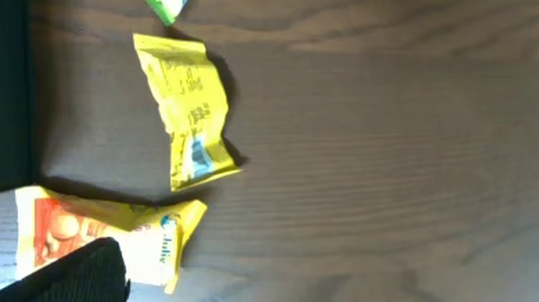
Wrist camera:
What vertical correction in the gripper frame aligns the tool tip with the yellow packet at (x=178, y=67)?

1.4 in down

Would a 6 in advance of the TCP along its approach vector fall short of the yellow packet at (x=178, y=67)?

yes

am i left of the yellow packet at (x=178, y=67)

no

